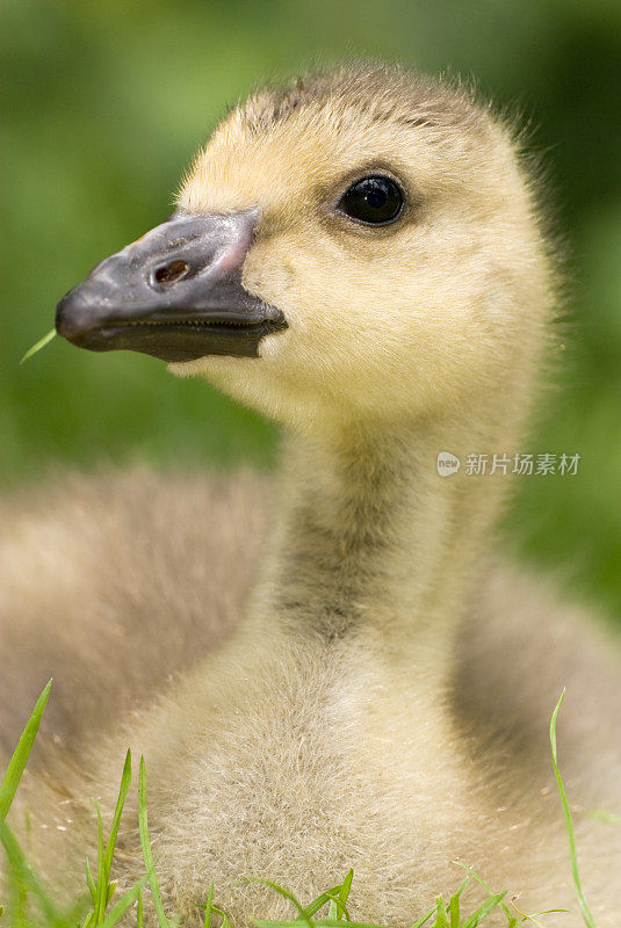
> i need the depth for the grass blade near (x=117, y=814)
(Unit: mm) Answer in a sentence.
I'd say 207 mm.
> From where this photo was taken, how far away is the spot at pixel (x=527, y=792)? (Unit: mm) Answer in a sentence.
It's about 236 mm away.
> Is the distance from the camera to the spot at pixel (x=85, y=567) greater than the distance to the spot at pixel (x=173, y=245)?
Yes.
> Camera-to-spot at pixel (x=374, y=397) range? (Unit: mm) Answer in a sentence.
It's 225 mm away.
